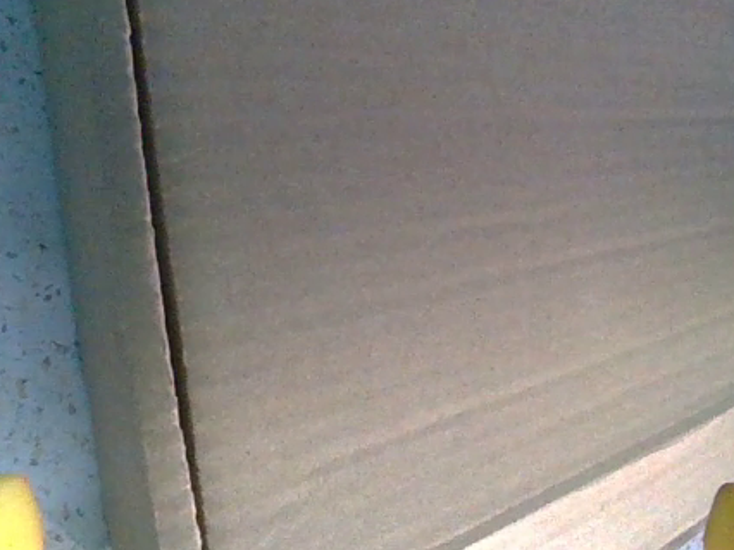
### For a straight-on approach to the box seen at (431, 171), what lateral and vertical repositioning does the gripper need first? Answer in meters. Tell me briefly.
Just 0.014 metres right and 0.022 metres up.

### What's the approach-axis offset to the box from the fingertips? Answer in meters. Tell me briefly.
0.083 metres or so.

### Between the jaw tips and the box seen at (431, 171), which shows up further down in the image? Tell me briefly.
The jaw tips are further down in the image.

